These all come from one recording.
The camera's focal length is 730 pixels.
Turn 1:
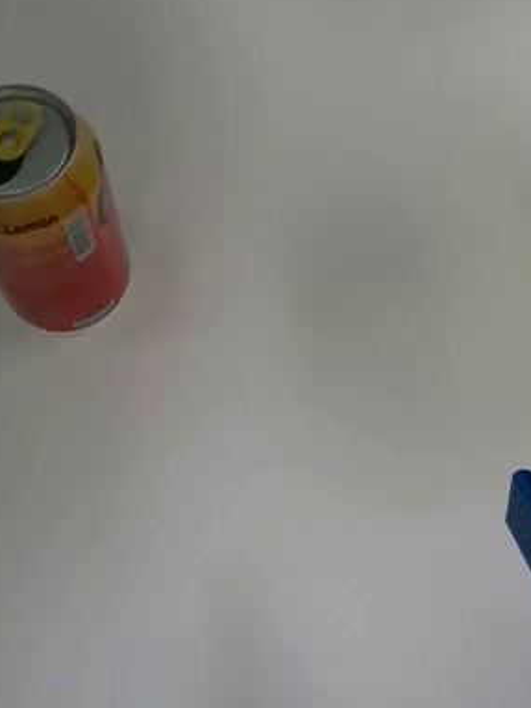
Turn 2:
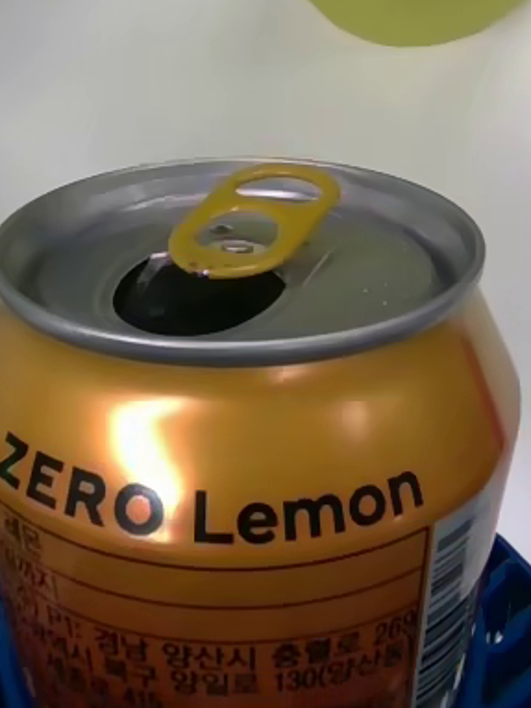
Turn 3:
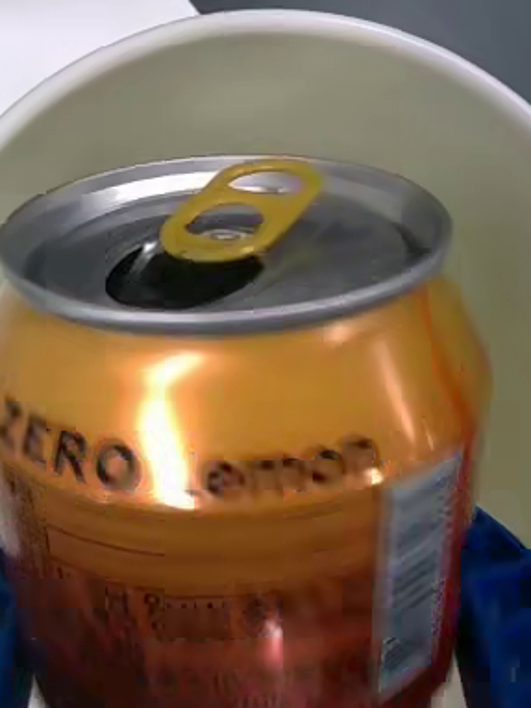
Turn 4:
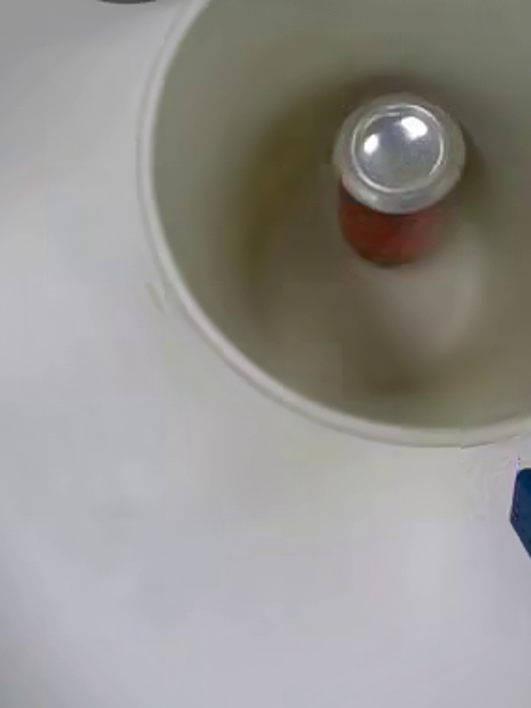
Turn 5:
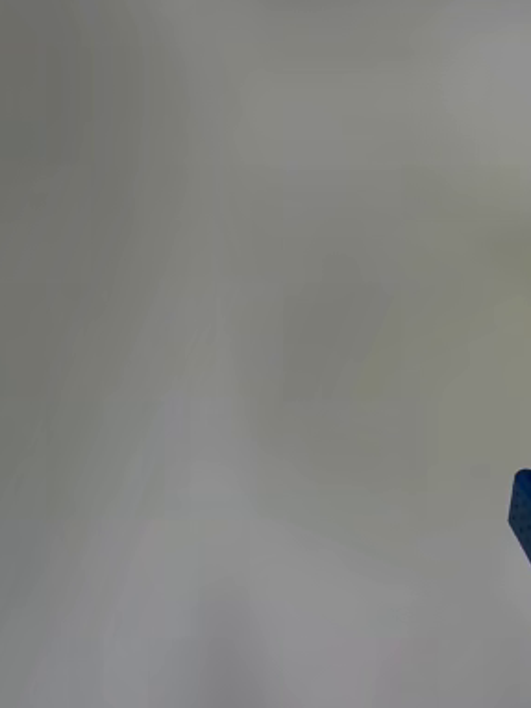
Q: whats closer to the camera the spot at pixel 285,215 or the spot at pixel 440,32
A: the spot at pixel 285,215
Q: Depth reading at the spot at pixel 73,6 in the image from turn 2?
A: about 46.6 cm
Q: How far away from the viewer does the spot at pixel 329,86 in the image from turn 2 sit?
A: about 42.1 cm
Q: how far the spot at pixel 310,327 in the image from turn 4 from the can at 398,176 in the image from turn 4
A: about 12.9 cm
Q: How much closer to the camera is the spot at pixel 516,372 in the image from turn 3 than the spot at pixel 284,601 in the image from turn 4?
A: 21.9 cm
